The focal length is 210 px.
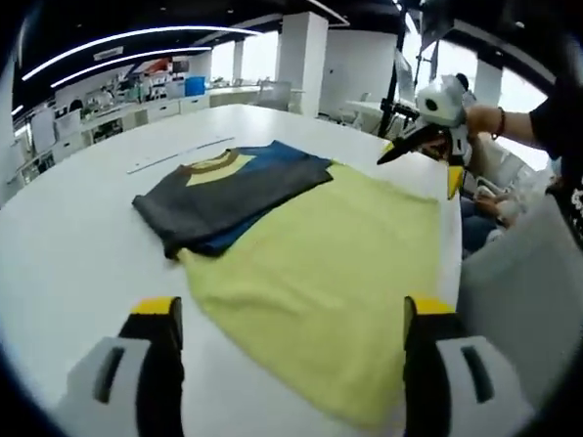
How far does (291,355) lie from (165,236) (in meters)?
0.178

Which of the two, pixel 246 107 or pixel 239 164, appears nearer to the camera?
pixel 239 164

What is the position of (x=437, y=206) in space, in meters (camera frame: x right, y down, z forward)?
(0.279, -0.020, 0.322)

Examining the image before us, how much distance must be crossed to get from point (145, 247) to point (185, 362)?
14.5cm

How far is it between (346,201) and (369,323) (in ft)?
0.621

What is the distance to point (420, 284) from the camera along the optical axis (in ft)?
0.618

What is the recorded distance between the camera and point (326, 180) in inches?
13.62

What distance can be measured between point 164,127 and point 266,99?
7.814 feet

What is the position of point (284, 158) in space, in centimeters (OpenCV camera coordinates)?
(-1.5, -11.8, 39.9)

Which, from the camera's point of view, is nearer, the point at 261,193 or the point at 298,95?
the point at 261,193

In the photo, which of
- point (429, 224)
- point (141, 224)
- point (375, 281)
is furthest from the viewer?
point (429, 224)

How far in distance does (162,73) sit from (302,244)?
6.699 m

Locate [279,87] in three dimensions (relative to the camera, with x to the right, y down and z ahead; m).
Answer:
(-0.176, -1.884, 2.545)

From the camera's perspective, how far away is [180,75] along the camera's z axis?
3.769 metres

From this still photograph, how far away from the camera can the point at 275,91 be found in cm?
256.1

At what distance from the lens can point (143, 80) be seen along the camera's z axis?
3568mm

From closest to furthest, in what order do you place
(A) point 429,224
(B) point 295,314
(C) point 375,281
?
(B) point 295,314
(C) point 375,281
(A) point 429,224

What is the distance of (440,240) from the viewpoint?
0.806 feet

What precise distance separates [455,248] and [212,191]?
14.85 inches

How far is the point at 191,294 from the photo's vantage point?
16.3cm

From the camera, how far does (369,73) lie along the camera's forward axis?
3.800 metres

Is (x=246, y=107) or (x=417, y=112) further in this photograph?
(x=246, y=107)

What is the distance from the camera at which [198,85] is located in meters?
2.021
